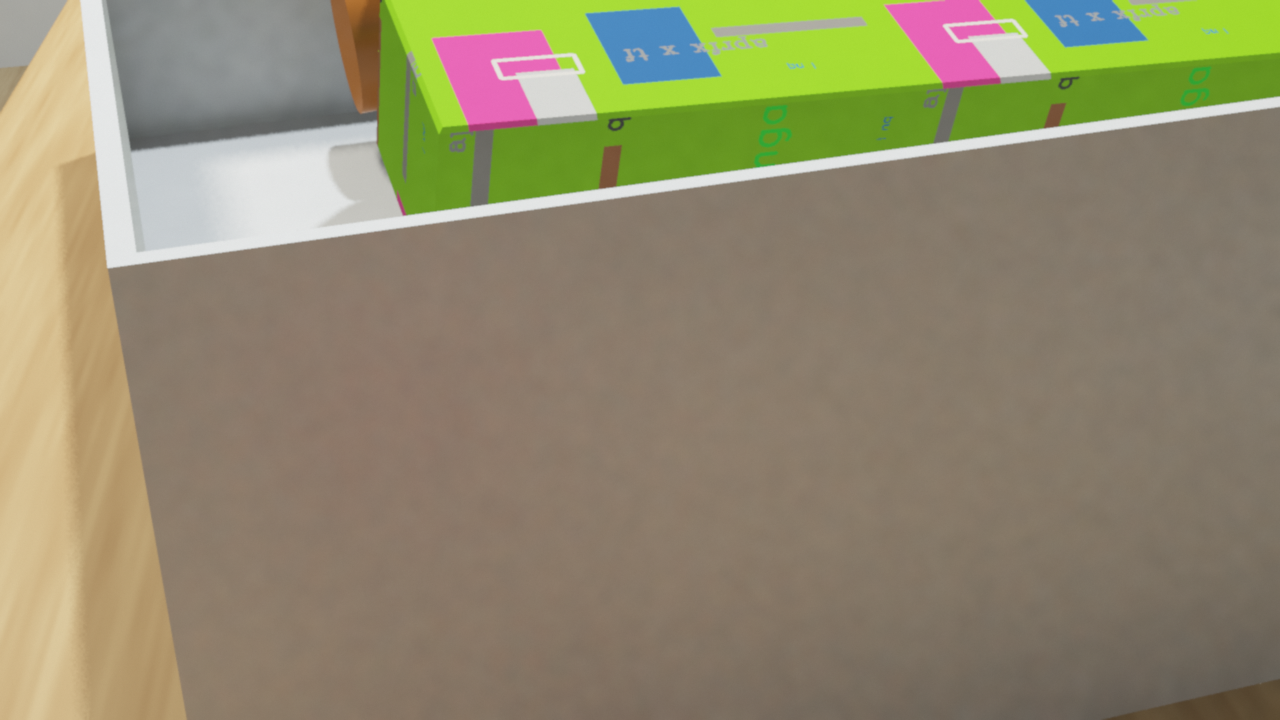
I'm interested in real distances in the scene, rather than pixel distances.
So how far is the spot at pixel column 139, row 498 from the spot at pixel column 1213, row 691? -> It's about 24.4cm.
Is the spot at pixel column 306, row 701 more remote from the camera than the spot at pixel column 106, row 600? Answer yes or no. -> No
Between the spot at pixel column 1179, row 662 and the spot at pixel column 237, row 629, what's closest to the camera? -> The spot at pixel column 237, row 629, by the look of it.
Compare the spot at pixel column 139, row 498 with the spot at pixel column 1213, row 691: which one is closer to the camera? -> That's the spot at pixel column 1213, row 691.
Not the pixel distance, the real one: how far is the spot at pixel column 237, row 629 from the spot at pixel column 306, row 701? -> Roughly 1.8cm.
